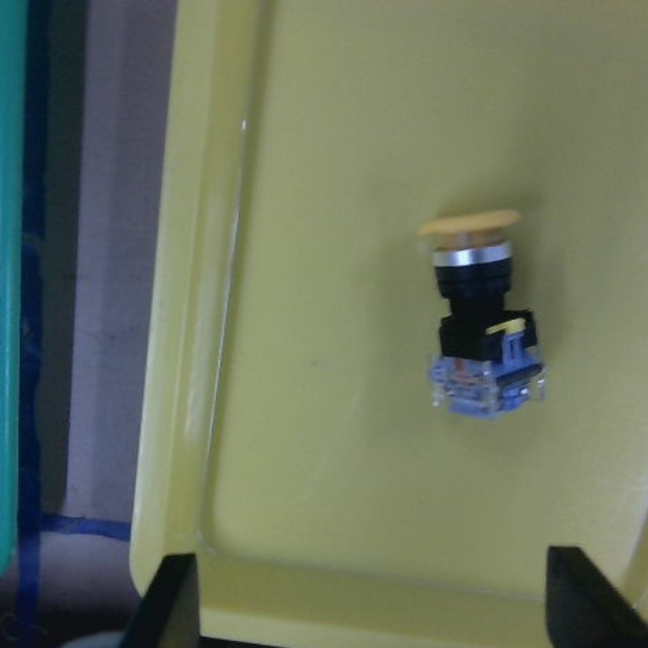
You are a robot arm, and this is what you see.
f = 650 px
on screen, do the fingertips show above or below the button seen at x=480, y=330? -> Below.
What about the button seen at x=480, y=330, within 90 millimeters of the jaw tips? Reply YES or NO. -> NO.
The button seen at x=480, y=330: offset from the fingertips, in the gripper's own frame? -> 49 millimeters to the right, 50 millimeters up, 95 millimeters forward.
